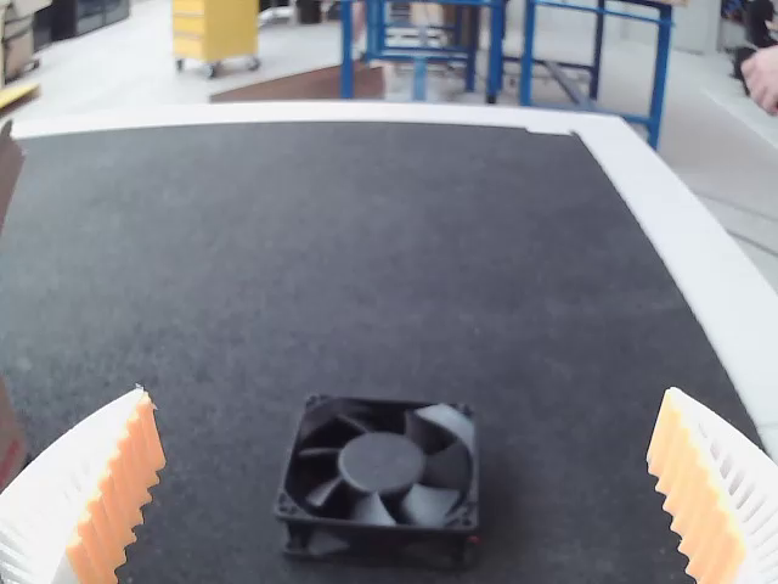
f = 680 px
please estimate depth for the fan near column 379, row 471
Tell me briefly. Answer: I'd estimate 317 mm.
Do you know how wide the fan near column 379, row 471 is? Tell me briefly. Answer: Close to 92 mm.
